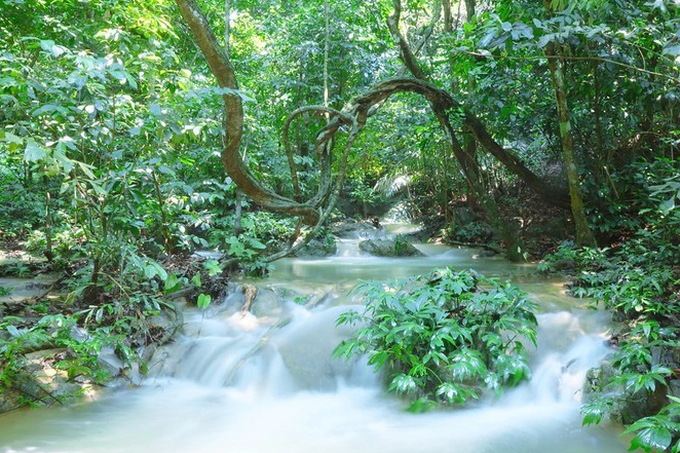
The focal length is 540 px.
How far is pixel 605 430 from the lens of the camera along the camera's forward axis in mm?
3825

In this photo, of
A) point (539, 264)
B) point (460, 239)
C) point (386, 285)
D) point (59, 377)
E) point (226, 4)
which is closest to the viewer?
point (59, 377)

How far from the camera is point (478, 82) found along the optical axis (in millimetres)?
8543

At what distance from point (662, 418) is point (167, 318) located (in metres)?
4.63

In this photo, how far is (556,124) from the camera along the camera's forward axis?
8559 millimetres

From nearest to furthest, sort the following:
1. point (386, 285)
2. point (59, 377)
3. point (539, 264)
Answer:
1. point (59, 377)
2. point (386, 285)
3. point (539, 264)

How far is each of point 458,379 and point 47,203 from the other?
6125 millimetres

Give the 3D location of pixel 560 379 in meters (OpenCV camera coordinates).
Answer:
(1.90, 1.32, 4.65)

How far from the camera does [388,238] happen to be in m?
12.3

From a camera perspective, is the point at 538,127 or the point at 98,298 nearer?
the point at 98,298

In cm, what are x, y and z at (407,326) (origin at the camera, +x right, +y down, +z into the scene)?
(55, 81, 438)

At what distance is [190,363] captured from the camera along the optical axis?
5407mm

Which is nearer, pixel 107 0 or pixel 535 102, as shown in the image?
pixel 107 0

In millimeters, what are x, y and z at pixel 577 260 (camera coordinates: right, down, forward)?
(3230, 461, 7302)

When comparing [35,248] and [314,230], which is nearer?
[314,230]

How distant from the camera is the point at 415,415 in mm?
4332

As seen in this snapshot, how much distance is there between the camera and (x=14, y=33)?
6.72m

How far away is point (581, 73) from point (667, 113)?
1.25 meters

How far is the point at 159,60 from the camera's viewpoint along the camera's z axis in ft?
18.5

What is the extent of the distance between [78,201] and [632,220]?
7.48 meters

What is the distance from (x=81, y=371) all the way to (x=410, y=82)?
18.7 ft

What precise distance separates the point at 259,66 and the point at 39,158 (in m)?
9.83

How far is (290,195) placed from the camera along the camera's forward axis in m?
13.2
